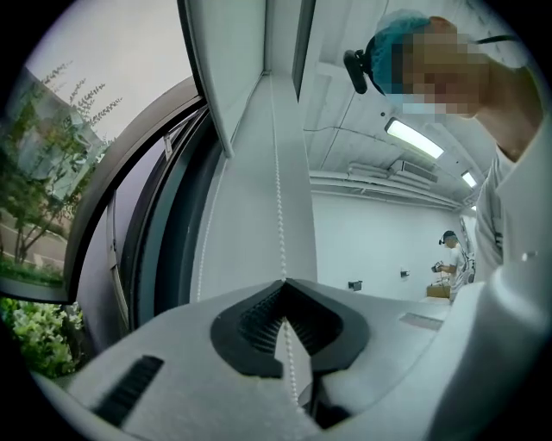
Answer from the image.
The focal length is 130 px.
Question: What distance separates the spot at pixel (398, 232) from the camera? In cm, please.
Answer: 196

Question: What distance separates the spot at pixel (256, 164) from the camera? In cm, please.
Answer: 30

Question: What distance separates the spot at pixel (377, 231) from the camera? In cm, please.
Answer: 196

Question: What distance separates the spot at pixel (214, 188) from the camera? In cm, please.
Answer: 27

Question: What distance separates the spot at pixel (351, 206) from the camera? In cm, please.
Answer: 211

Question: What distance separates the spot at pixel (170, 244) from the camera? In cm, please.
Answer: 18

